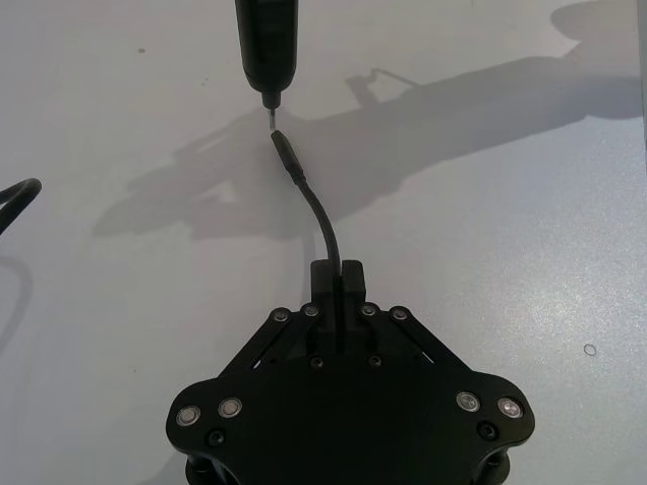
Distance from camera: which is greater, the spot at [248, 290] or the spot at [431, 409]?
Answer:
the spot at [248, 290]
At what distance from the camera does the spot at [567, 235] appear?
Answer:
25.7 centimeters
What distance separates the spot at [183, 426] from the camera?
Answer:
9.8 centimeters
